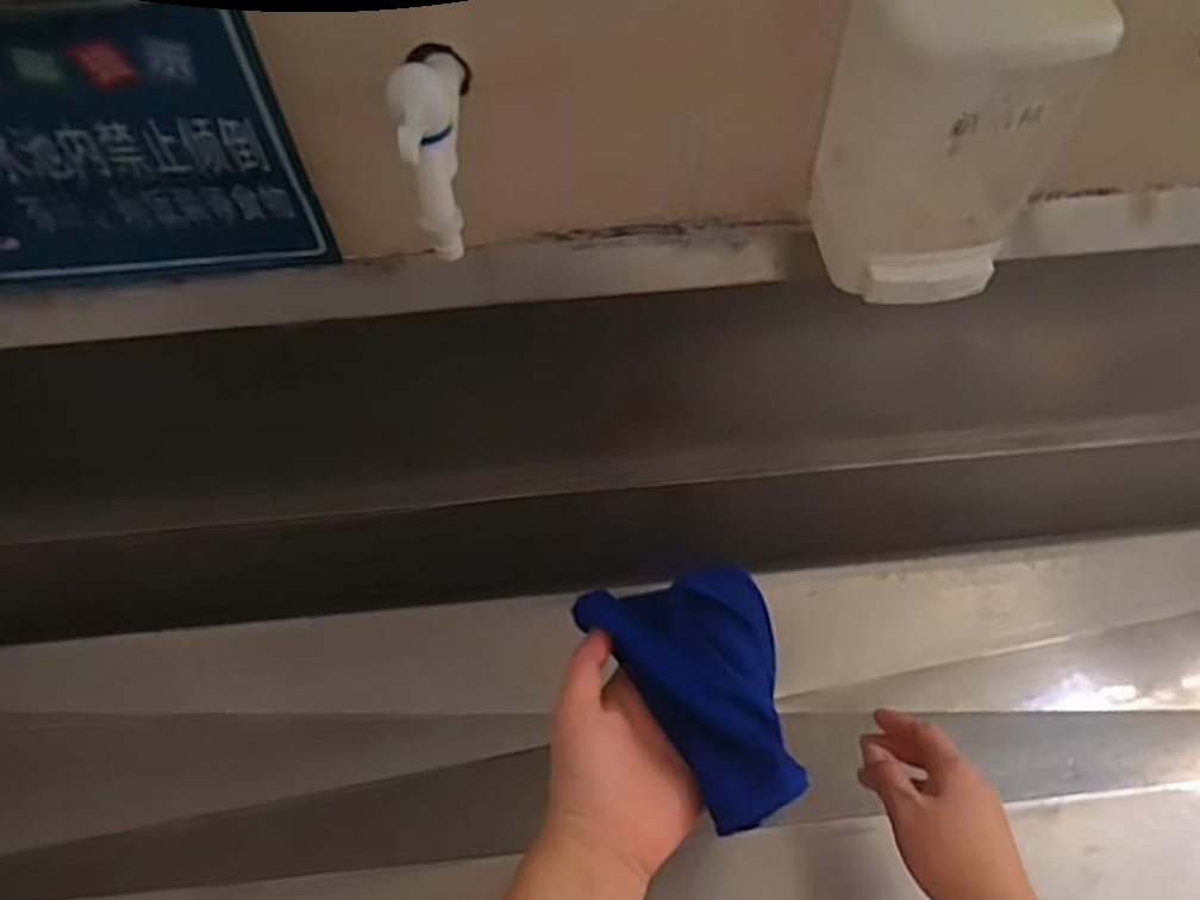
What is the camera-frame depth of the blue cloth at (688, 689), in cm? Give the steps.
Edge pixels: (597, 589), (758, 827)
Physical size parallel to the image plane ≈ 16.3 cm
Size in the image = √((758 − 597)² + (827 − 589)²) = 287 px
Focal length ≈ 810 px
Distance = focal length × physical size / size in the image = 810 × 16.3 / 287 = 46.0 cm
